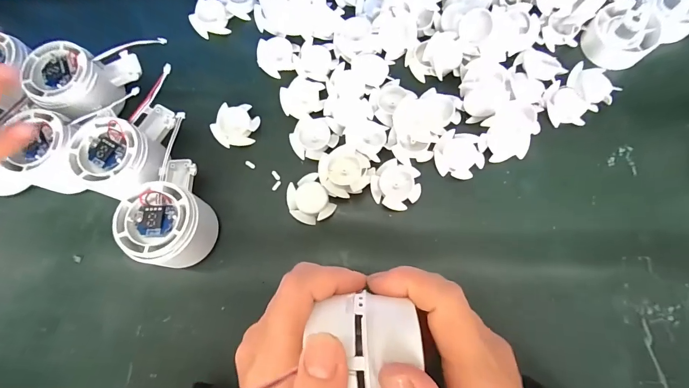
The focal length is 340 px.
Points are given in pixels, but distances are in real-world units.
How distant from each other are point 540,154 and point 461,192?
76mm

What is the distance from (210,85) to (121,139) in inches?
3.85

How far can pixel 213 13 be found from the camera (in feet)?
1.108

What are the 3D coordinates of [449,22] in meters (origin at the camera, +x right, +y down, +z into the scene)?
(0.094, -0.154, 0.309)

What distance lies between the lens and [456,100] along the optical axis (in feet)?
0.971

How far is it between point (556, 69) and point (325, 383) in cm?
30.5

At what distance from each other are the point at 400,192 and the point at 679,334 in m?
0.229

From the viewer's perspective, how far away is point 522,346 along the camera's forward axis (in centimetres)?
25.5

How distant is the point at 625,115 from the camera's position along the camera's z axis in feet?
0.984

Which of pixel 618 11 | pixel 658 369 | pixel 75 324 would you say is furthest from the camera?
pixel 618 11

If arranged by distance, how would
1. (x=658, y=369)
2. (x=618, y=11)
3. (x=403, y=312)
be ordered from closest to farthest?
(x=403, y=312) < (x=658, y=369) < (x=618, y=11)

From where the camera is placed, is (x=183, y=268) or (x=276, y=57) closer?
(x=183, y=268)

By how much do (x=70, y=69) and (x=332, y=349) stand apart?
0.312 m

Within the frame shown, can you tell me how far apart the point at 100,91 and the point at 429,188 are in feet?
0.961

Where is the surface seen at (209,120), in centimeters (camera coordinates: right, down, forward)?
(-12.3, -6.7, 31.3)

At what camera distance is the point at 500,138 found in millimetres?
284

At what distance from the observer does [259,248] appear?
0.948ft

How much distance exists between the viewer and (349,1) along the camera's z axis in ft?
1.109

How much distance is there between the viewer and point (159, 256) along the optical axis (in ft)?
0.777

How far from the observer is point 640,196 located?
0.285 m

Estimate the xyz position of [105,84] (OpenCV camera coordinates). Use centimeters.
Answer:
(-20.9, -9.5, 30.0)

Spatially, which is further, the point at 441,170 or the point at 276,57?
the point at 276,57

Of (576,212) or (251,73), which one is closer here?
(576,212)
